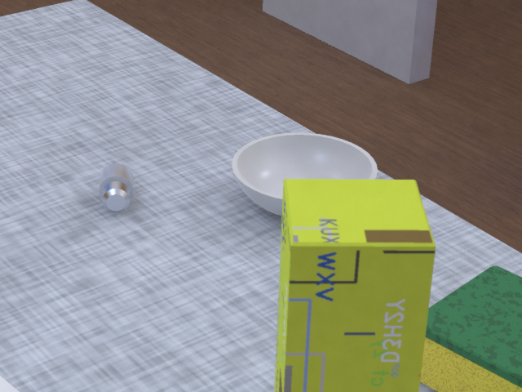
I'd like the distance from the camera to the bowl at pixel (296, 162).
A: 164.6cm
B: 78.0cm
B
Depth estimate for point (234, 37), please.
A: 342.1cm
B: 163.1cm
A
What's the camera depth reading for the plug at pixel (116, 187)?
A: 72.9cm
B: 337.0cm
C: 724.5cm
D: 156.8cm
A
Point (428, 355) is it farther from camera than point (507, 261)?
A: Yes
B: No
B
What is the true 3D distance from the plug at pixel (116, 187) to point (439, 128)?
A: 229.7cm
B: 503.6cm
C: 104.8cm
A
